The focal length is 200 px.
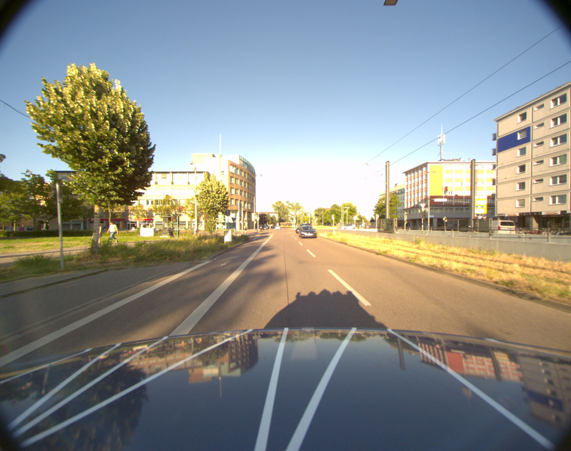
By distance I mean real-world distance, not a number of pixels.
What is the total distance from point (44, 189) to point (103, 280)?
4360 centimetres

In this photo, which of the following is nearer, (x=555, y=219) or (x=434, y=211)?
(x=555, y=219)

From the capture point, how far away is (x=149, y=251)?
9812 mm

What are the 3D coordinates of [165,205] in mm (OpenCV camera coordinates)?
(-37914, -6917, 63031)

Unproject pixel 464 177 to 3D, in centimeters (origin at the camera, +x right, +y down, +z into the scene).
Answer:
(5916, -1676, 6668)

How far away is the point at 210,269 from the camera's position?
26.5ft

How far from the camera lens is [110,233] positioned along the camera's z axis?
1524 centimetres

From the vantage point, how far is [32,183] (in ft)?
107

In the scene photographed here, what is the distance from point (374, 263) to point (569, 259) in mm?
5866

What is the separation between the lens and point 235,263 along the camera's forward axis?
916 cm

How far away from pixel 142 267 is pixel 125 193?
11.4ft

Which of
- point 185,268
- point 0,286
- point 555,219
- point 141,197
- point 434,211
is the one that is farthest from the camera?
point 434,211

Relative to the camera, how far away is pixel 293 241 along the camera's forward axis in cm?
2019

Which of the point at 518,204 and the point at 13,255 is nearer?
the point at 13,255

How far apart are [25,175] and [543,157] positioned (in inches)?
3216

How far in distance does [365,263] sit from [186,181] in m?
72.2

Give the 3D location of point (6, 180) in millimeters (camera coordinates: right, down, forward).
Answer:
(-37079, -6291, 26548)

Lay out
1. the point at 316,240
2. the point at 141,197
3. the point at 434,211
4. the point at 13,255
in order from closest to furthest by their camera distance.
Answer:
the point at 141,197
the point at 13,255
the point at 316,240
the point at 434,211

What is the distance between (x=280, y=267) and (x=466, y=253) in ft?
29.0

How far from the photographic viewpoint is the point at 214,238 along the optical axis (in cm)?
1702

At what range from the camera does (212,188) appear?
21.8 m

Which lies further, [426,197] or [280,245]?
[426,197]

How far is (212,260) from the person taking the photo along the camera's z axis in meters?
10.1
